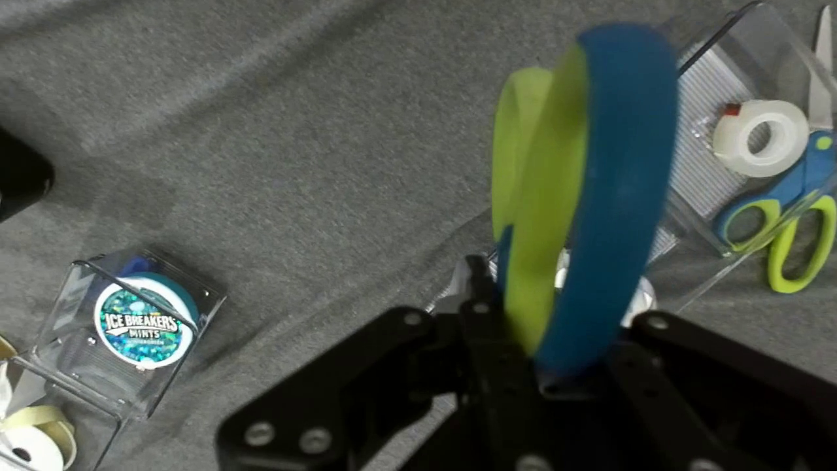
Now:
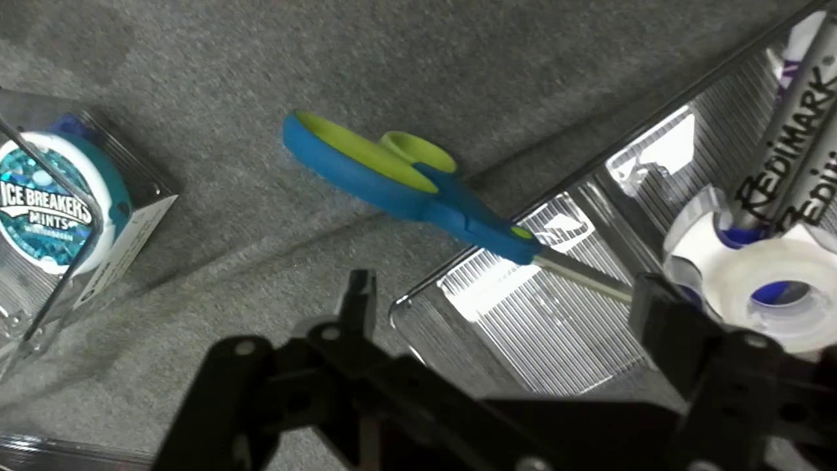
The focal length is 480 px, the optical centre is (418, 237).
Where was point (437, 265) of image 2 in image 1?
hidden
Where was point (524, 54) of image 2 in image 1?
[444, 176]
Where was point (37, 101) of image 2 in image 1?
[105, 246]
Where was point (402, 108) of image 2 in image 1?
[373, 217]
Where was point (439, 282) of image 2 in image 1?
hidden
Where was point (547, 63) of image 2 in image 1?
[460, 179]
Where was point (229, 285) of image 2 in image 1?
[268, 349]
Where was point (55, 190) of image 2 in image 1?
[147, 313]
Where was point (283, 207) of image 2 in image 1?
[301, 290]
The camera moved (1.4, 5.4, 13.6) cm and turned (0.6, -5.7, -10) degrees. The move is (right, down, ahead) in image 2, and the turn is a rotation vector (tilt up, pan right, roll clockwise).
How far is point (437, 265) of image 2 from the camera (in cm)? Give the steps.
In image 1: hidden, so can't triangulate
Estimated depth ≈ 27.2 cm
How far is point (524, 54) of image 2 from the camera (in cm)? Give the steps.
In image 1: (444, 176)
Lens distortion: small
With the camera's turn undone = (444, 176) rotated by (-0.6, 5.7, 10) degrees = (502, 190)
Shift in y = 190 − 54 = 136 px
Pixels from centre = 190 − 237 = -47 px
Depth = (focal length × move down − pixels from centre × move ahead) ÷ shift = (480 × 5.4 − (-47) × 13.6) ÷ 136 = (2592 − (-639.2)) ÷ 136 = 3231.2 ÷ 136 = 23.8 cm
